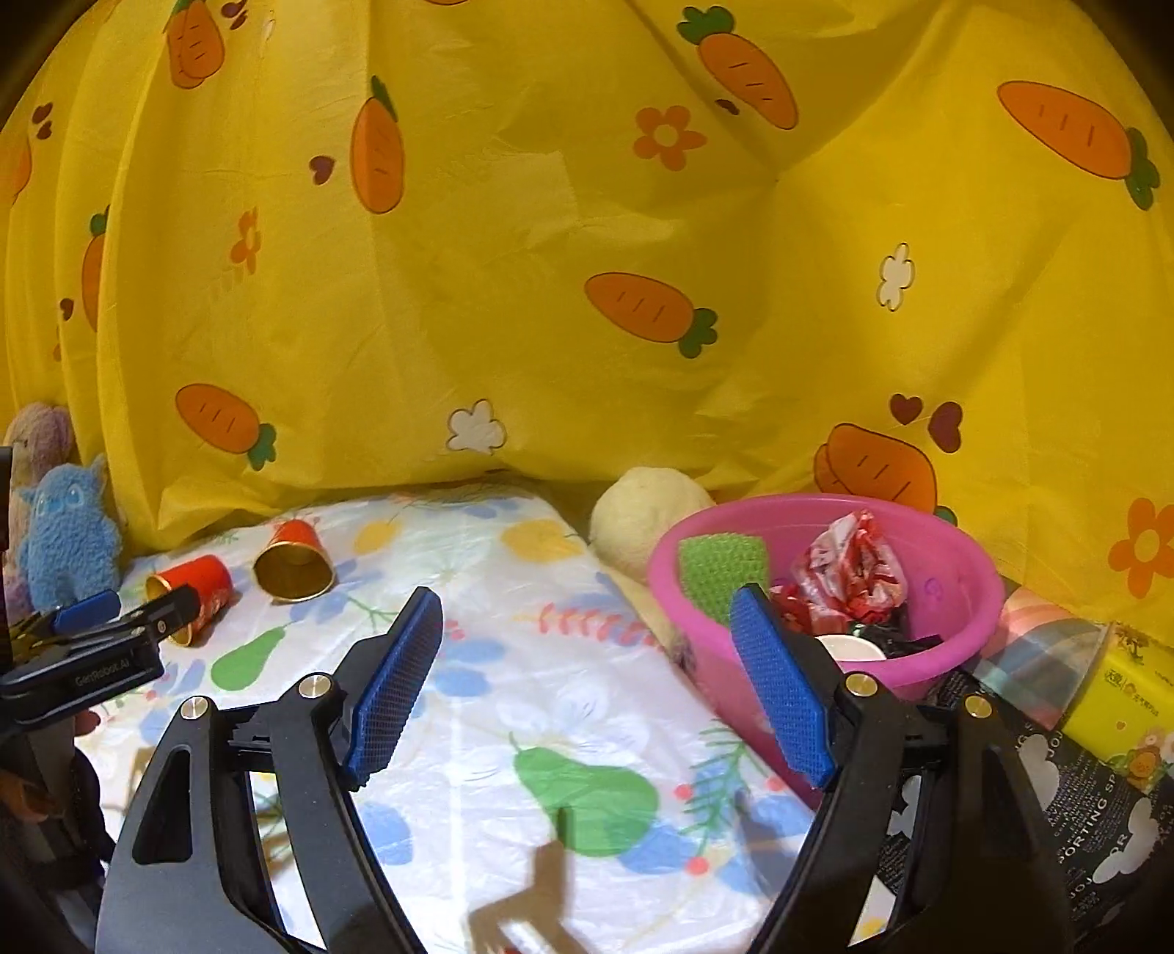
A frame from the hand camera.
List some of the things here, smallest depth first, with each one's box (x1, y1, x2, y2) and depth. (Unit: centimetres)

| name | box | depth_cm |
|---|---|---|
| white cup | [816, 634, 886, 663] | 22.8 |
| pink plastic basin | [649, 495, 1005, 780] | 22.9 |
| red white plastic bag | [772, 509, 906, 635] | 27.2 |
| green knitted cloth | [678, 533, 770, 627] | 28.4 |
| red paper cup | [253, 519, 336, 602] | 36.9 |
| cream plush toy | [589, 467, 714, 655] | 45.8 |

